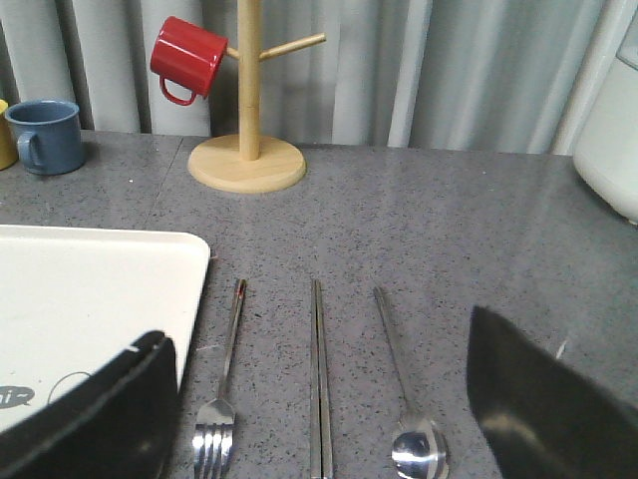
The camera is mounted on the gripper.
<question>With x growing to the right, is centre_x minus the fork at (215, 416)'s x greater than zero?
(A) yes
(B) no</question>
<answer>(A) yes</answer>
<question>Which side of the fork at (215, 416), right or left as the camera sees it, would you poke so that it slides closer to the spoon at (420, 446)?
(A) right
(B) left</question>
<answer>(B) left</answer>
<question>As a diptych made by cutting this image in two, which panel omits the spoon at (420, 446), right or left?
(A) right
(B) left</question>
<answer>(B) left</answer>
